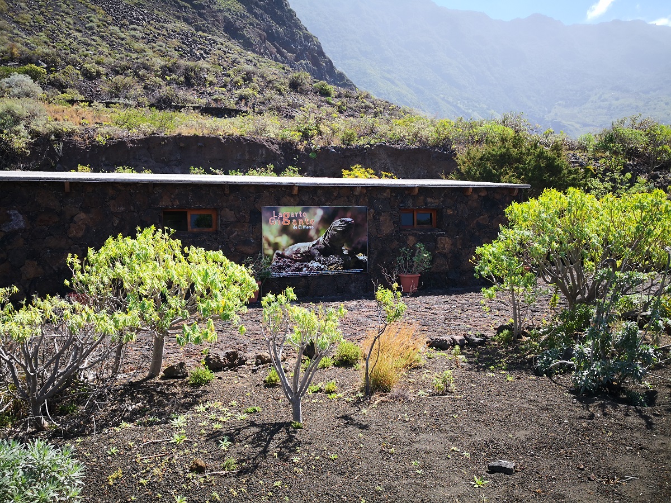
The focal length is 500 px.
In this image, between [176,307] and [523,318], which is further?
[523,318]

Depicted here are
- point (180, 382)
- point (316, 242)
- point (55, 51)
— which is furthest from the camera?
point (55, 51)

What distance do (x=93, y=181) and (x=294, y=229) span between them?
12.7 feet

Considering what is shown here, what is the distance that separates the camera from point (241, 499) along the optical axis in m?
3.12

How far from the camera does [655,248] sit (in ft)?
18.5

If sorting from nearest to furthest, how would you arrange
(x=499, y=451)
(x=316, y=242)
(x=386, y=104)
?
(x=499, y=451)
(x=316, y=242)
(x=386, y=104)

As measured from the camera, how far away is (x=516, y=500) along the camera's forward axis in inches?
119

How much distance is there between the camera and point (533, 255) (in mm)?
6238

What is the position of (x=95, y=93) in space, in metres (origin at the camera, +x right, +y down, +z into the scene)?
(-11.50, -7.61, 24.06)

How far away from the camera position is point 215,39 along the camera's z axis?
3594 centimetres

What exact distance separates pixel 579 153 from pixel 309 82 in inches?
656

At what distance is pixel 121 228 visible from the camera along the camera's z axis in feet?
30.8

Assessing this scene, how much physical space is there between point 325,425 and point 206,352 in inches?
69.8

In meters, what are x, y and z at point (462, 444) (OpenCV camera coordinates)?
(0.95, 1.44, 3.74)

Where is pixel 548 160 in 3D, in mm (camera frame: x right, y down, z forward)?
(7189, -3081, 16891)

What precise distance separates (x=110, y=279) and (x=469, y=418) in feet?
11.5

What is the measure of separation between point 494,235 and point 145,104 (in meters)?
18.1

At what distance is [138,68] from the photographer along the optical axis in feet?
88.7

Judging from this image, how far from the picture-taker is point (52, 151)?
57.0ft

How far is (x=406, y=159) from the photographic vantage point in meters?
21.6

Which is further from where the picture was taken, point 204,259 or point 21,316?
point 204,259

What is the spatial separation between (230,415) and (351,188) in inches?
283

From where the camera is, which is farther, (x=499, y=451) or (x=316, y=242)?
(x=316, y=242)
